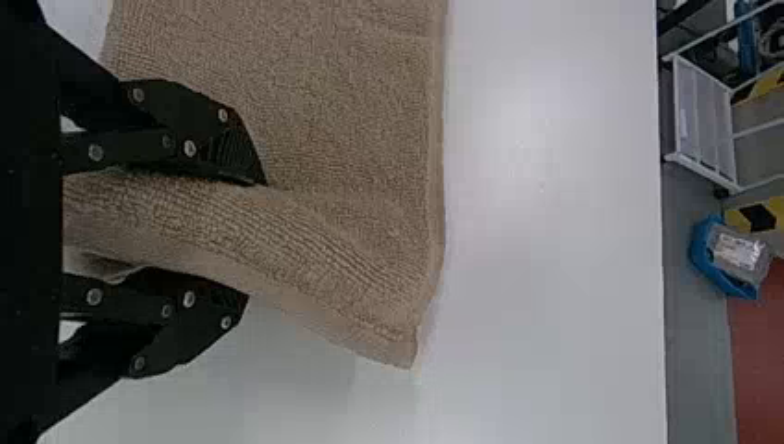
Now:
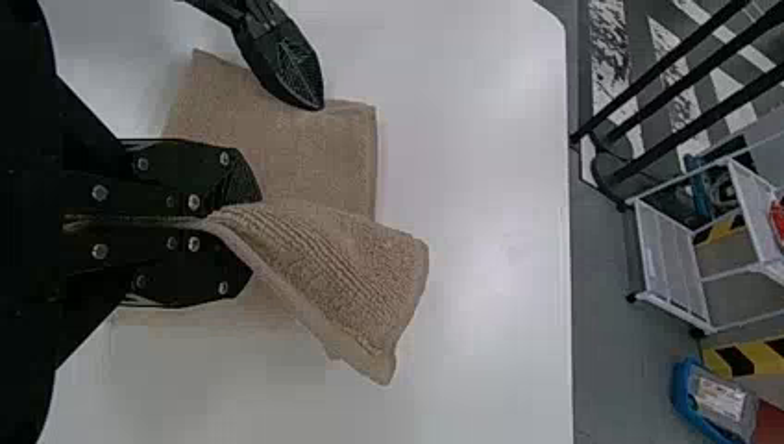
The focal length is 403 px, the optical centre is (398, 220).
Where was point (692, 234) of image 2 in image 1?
[731, 92]
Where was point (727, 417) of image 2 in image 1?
[742, 267]
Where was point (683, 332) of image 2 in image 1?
[708, 194]
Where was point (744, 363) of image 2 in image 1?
[765, 219]
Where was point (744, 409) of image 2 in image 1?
[759, 259]
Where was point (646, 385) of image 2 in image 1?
[666, 242]
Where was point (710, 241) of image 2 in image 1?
[751, 99]
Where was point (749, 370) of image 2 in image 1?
[769, 226]
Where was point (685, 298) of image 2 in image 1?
[714, 158]
